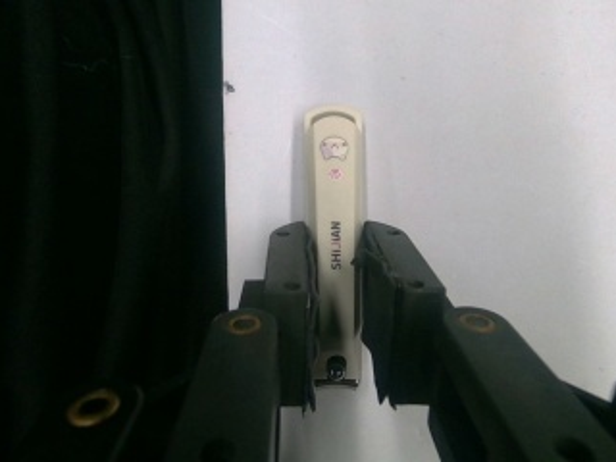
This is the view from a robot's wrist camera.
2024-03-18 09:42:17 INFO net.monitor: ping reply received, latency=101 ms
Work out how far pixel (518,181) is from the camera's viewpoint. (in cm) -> 11.4 centimetres.
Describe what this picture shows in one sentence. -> A dark robotic gripper is closing around a cream nail clipper with SHIJIAN printed on it, on a white surface with black cloth to the left.
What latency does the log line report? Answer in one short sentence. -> The log line reports a latency of 101 ms.
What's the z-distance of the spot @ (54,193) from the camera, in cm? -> 11.2 centimetres.
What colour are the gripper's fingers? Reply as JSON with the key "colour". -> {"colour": "black"}
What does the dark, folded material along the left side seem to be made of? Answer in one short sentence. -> It seems to be made of fabric.
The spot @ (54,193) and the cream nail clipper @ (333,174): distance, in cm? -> 7.8 centimetres.
